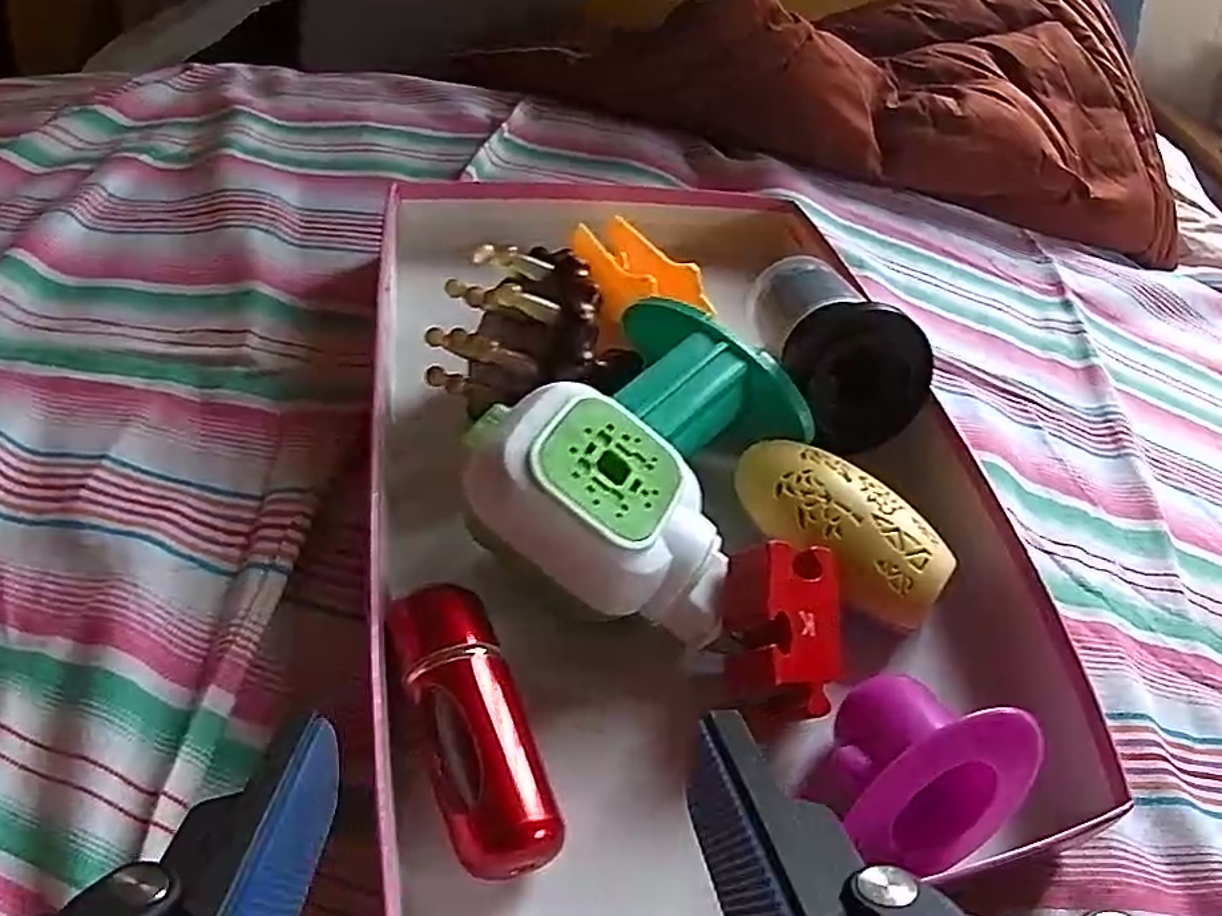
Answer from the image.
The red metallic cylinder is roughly 1 in across.
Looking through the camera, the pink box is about 8 in away.
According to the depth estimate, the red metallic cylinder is 6 in from the camera.
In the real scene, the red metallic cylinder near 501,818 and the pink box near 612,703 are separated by 2 in, point to point.
